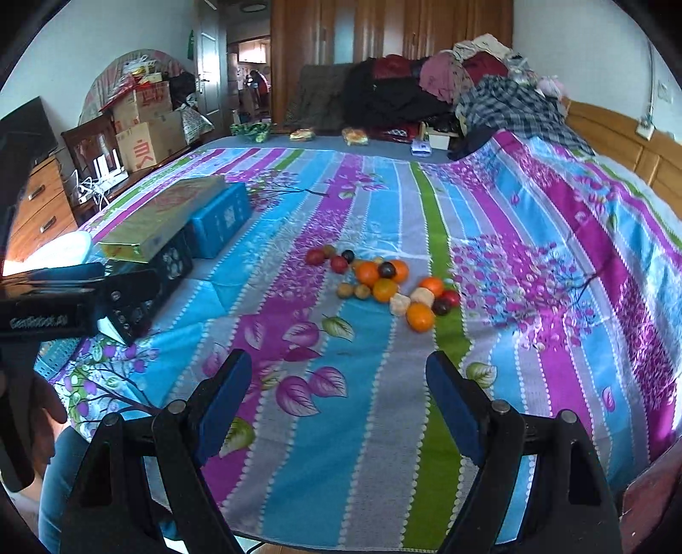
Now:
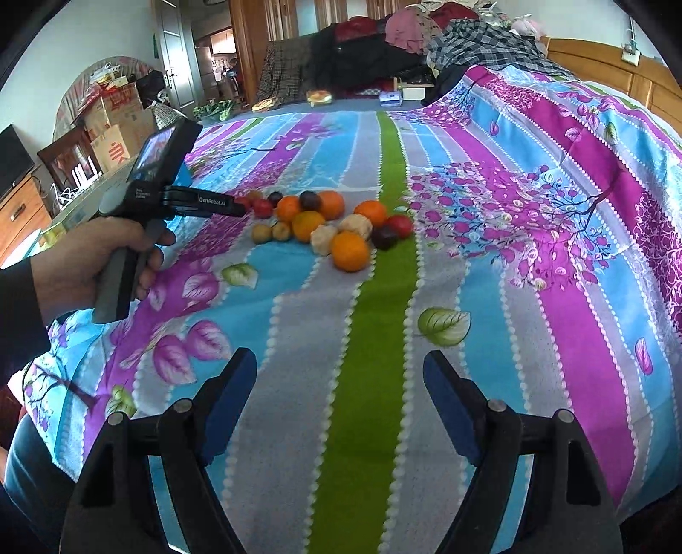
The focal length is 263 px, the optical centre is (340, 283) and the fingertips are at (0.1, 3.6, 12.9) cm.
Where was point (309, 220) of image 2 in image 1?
[387, 288]
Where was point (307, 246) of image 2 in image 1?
[384, 307]
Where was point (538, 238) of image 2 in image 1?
[543, 313]
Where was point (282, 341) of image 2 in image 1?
[383, 383]
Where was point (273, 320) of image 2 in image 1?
[379, 369]
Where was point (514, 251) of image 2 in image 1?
[527, 324]
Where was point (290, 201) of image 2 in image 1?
[369, 267]
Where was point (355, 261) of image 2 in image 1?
[424, 326]
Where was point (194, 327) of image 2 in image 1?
[317, 371]
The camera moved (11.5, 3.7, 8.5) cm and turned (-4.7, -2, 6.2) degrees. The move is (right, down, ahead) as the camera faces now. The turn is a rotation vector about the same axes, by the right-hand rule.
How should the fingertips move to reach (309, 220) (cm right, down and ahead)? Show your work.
Match in image 1: (387, 288)
Lens distortion: small
Without the rotation = (387, 288) rotated by (4.7, 2, -6.2) degrees = (396, 261)
Shift in x = 396 - 309 = 87 px
Pixels from centre = 396 - 340 = 56 px
Depth = (focal length · move right - pixels from centre · move ahead) / shift = (263 · 11.5 - 56 · 8.5) / 87 = (3024.5 - 476) / 87 = 2548.5 / 87 = 29.3 cm
Right of the camera ≈ -3.6 cm
Down from the camera ≈ -7.2 cm
From the fingertips = (right, down, depth) - fingertips = (-3.6, -7.2, 29.3) - (0.1, 3.6, 12.9) = (-3.7, -10.8, 16.4) cm
If I closed now, would that point be between the fingertips? no
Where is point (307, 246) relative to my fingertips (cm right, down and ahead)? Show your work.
Match in image 1: (384, 307)
Lens distortion: small
Without the rotation = (384, 307) rotated by (4.7, 2, -6.2) degrees = (395, 280)
Shift in x = 395 - 307 = 88 px
Pixels from centre = 395 - 340 = 55 px
Depth = (focal length · move right - pixels from centre · move ahead) / shift = (263 · 11.5 - 55 · 8.5) / 88 = (3024.5 - 467.5) / 88 = 2557 / 88 = 29.1 cm
Right of the camera = (x - centre x) · depth / focal length = (307 - 340) · 29.1 / 263 = -3.7 cm
Down from the camera = (y - centre y) · depth / focal length = (246 - 283) · 29.1 / 263 = -4.1 cm
From the fingertips = (right, down, depth) - fingertips = (-3.7, -4.1, 29.1) - (0.1, 3.6, 12.9) = (-3.8, -7.7, 16.2) cm
If I closed now, would that point be between the fingertips? no
